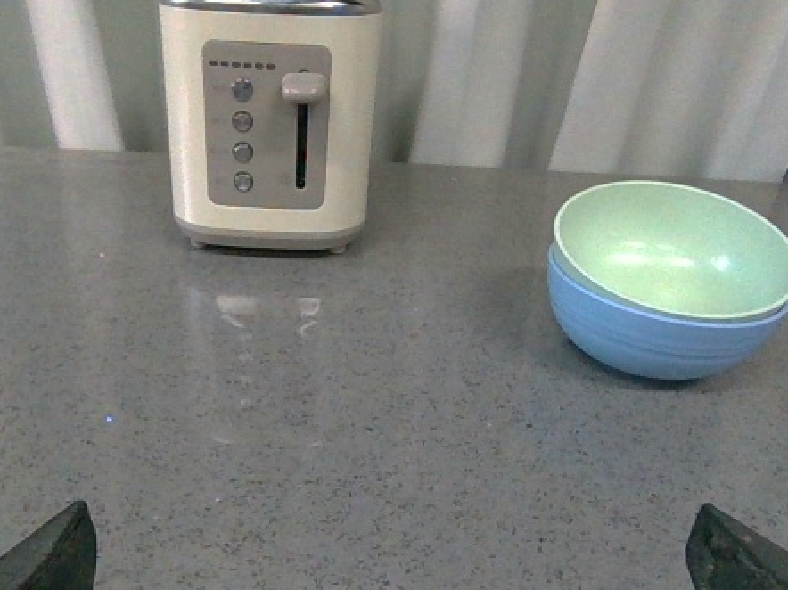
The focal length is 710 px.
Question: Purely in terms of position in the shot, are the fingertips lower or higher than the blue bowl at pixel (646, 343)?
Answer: The fingertips are lower in the shot.

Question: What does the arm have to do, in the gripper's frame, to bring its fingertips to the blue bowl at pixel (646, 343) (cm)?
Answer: You'd move 16.8 cm right, 10.4 cm down and 26.2 cm forward.

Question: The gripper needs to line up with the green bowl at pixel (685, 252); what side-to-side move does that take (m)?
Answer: Something like 0.228 m right.

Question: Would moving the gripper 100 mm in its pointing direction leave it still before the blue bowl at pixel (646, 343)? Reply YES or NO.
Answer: YES

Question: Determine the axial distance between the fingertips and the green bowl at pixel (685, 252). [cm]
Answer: About 35.7 cm, forward only.

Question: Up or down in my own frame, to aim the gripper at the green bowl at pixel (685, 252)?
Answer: The gripper should go down.

